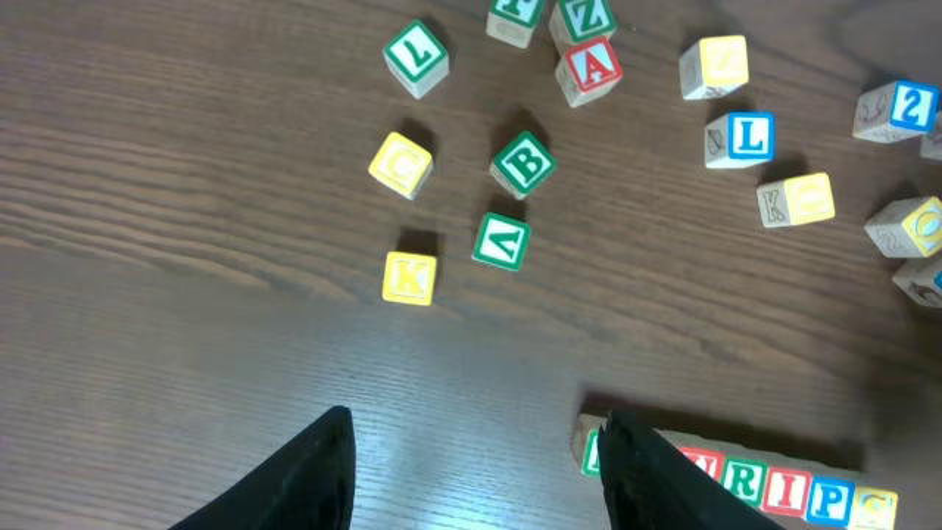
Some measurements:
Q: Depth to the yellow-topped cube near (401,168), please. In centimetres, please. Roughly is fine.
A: 30
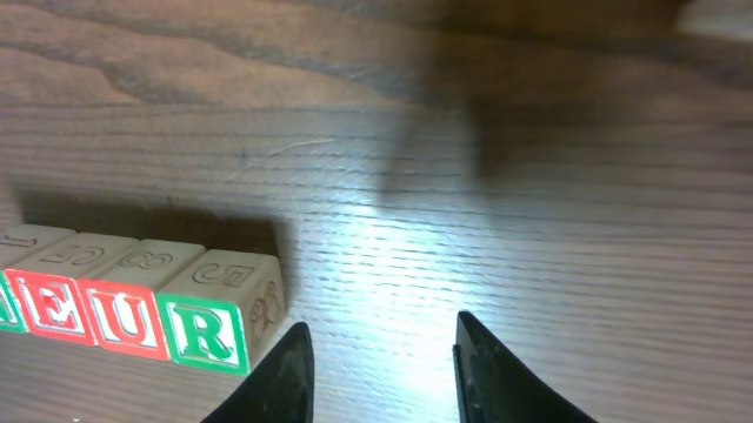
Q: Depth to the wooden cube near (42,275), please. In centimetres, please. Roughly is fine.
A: 13
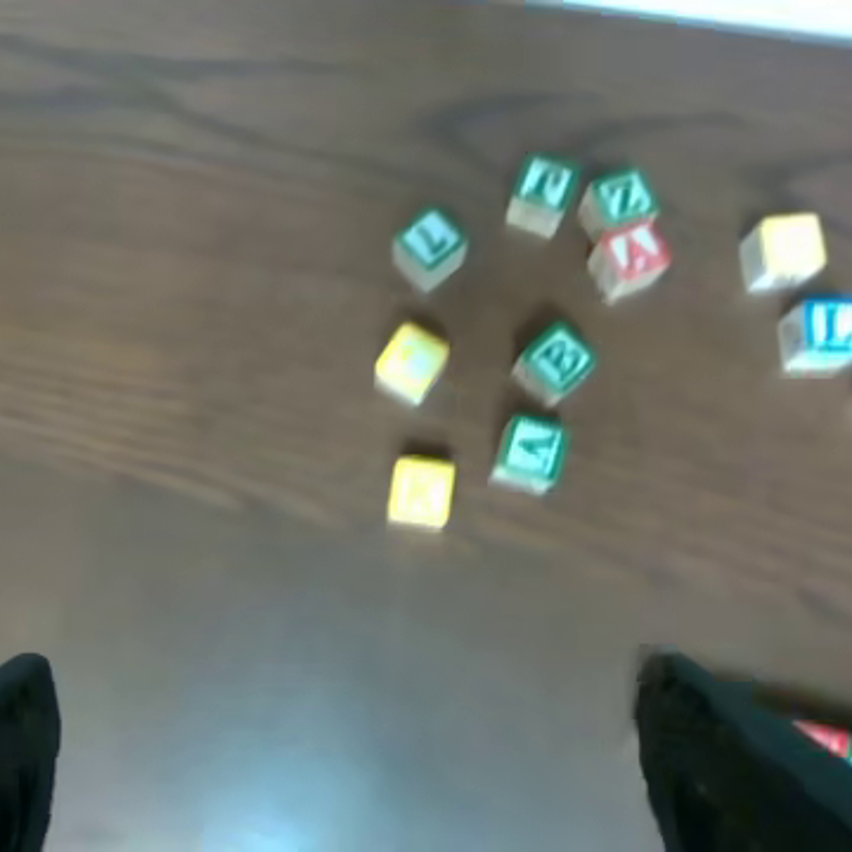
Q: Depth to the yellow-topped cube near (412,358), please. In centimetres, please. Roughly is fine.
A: 41
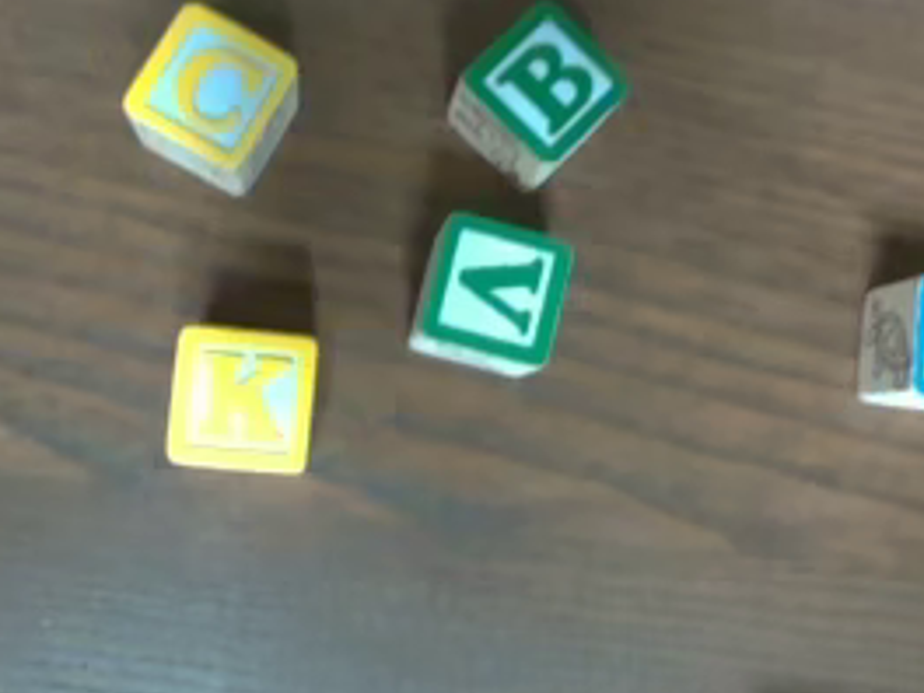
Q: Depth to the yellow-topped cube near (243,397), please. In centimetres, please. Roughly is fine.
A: 25
